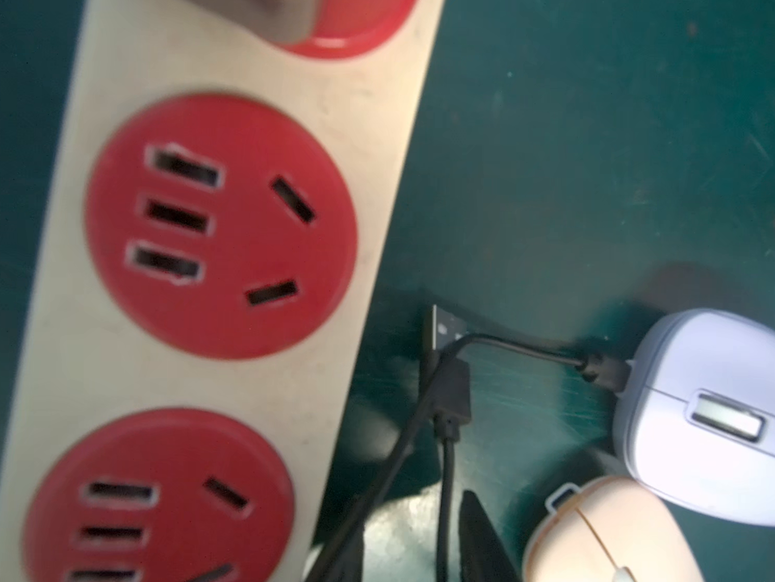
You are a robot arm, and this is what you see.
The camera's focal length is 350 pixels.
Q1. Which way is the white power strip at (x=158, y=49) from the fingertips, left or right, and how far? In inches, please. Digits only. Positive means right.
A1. -1.4

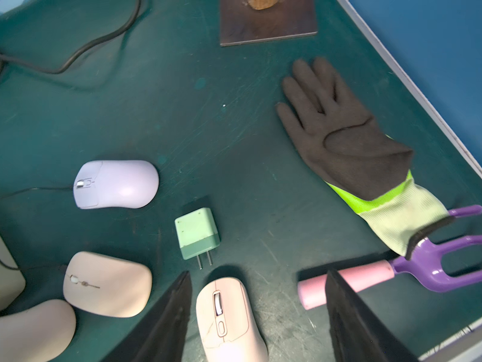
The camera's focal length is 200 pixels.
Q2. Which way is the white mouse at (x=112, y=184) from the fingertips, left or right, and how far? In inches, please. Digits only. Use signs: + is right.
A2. -7.0

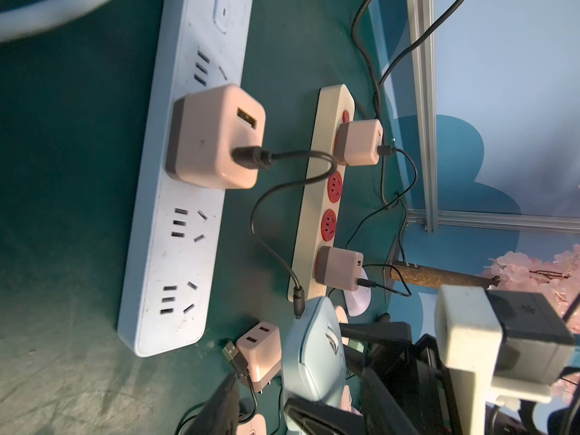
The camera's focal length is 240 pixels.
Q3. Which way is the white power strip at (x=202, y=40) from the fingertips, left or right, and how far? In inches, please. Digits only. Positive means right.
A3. -2.2

